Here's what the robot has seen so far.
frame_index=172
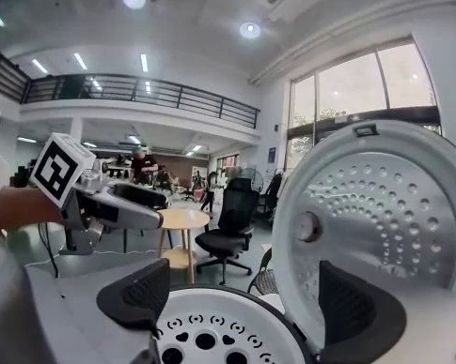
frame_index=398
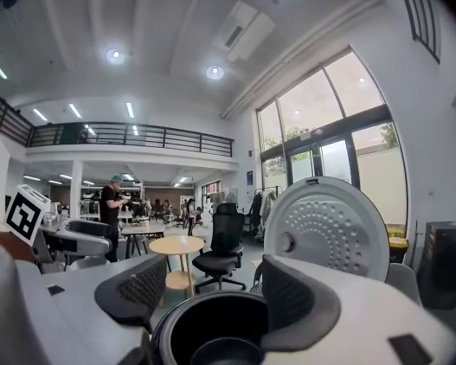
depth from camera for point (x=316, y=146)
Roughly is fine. About 3.4 m.
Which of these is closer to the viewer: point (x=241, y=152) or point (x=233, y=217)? Point (x=233, y=217).
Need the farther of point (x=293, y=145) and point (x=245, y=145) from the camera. Point (x=245, y=145).
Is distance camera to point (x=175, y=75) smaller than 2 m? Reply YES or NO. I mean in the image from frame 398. NO.
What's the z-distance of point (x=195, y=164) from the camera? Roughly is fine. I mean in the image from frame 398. About 5.0 m.
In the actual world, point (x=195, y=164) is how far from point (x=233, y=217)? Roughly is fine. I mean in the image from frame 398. About 3.5 m.
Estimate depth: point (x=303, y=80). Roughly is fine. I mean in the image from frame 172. About 4.1 m.
